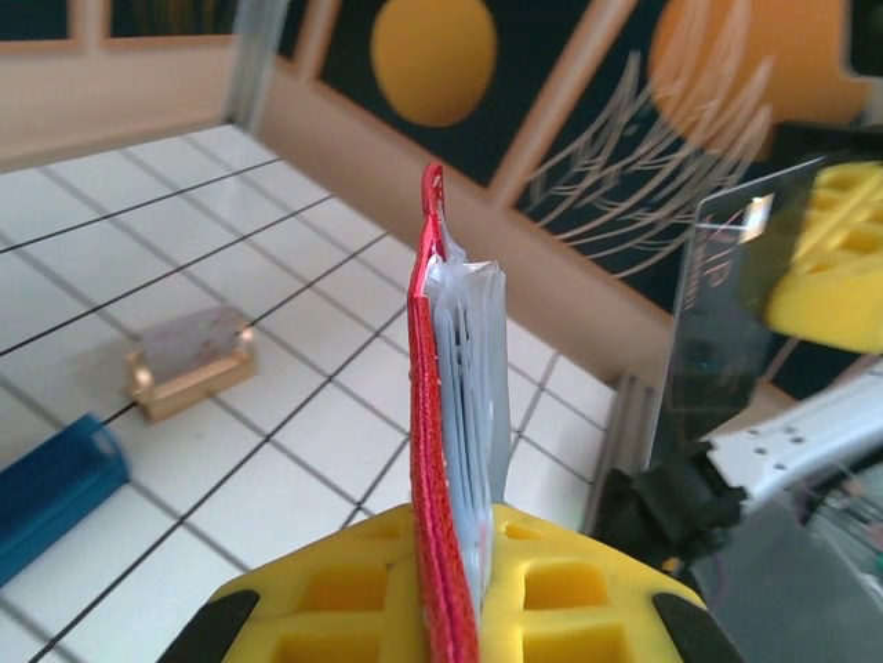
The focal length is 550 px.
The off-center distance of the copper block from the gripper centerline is 21.7 centimeters left.
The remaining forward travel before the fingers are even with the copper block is 34.3 centimeters.
